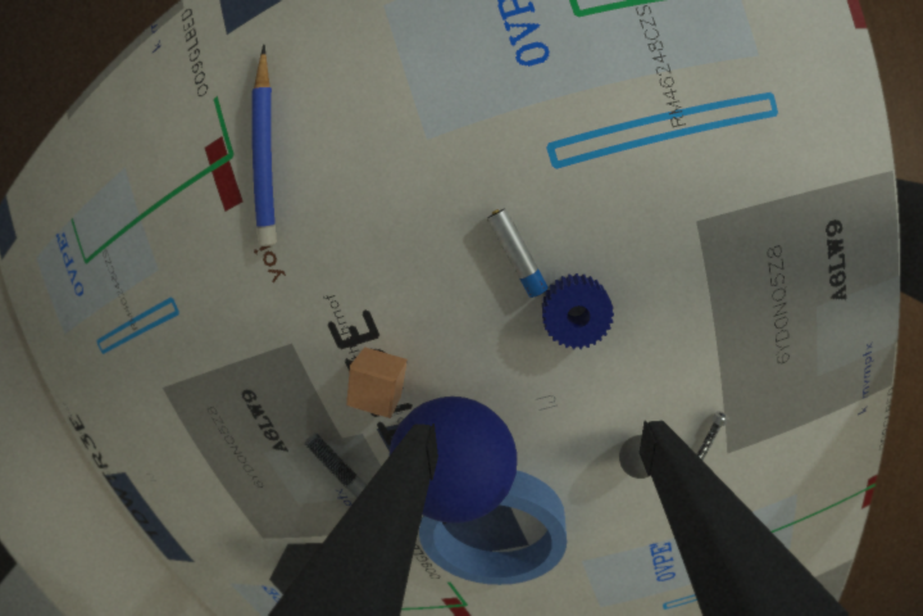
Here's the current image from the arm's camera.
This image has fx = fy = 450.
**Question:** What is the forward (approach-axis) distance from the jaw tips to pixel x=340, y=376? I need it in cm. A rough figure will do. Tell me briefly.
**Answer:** About 9 cm along the axis.

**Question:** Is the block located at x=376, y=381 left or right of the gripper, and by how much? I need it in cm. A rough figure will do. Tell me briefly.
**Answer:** Roughly 8 cm to the left.

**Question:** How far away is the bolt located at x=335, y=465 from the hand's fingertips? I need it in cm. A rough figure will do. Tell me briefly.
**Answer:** 16 cm.

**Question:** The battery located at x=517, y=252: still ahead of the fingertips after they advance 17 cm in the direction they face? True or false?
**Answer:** false

